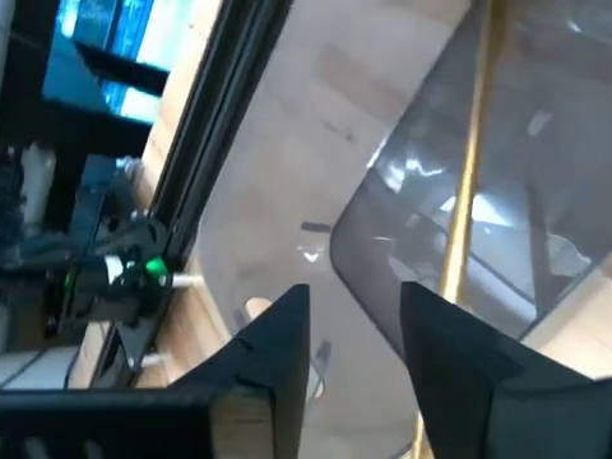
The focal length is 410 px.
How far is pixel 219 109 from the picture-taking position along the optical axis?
0.34m

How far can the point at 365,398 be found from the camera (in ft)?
0.72

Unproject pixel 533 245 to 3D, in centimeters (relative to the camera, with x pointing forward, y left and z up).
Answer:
(16.1, -9.1, -0.6)

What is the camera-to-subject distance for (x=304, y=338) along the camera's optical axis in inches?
3.38

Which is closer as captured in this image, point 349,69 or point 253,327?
point 253,327

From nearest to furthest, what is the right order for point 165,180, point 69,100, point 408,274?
point 408,274 → point 165,180 → point 69,100

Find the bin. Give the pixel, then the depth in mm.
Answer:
(565, 179), 154 mm

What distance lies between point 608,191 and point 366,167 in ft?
0.38

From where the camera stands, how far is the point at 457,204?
187mm

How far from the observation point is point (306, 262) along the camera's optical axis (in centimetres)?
26.4

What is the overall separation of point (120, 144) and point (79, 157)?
6.1 centimetres

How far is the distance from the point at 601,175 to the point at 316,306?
162 millimetres

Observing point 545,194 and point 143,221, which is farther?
point 143,221

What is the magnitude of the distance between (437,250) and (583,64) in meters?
0.09

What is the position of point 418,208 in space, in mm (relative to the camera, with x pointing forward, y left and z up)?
(203, -56, 10)

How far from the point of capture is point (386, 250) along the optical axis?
0.22 metres

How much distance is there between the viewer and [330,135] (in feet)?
0.84

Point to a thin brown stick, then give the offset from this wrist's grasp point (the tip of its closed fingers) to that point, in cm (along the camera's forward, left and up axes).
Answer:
[472, 152], offset (7.4, -6.1, 5.3)

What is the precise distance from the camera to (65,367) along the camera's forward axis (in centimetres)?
62.4
